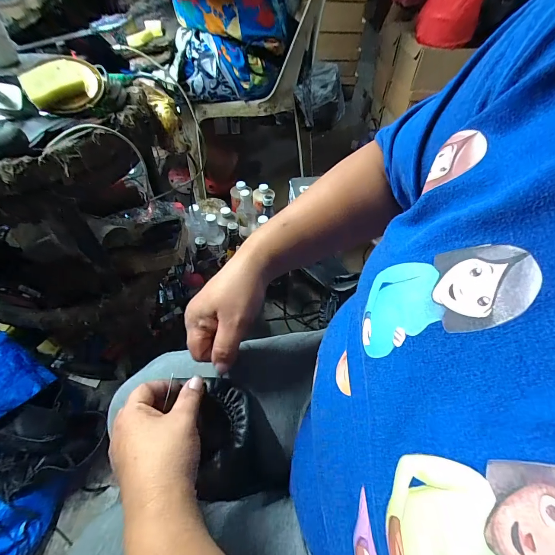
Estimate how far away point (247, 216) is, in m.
0.973
